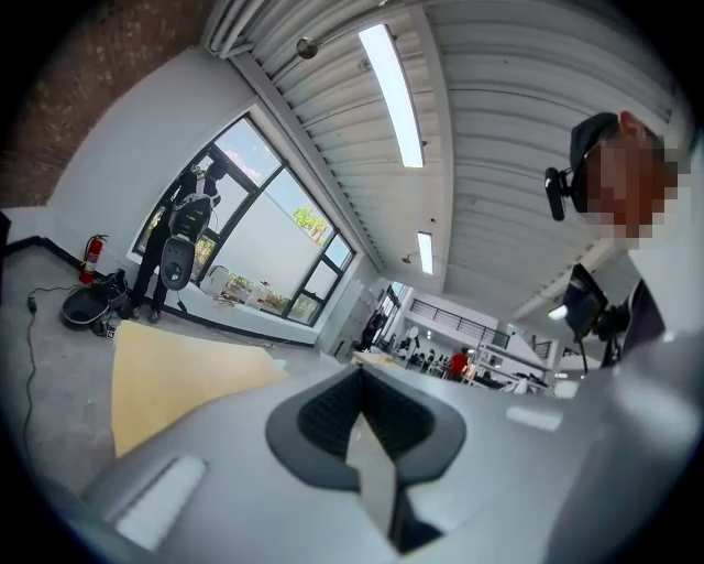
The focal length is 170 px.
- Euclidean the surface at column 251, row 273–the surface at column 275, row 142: 6.4 ft
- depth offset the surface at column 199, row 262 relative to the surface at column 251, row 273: -2.1 ft
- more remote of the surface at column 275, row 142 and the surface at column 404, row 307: the surface at column 404, row 307
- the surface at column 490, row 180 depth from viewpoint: 4.1 ft
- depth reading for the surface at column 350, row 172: 7.2 ft
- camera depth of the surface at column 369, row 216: 10.0 ft
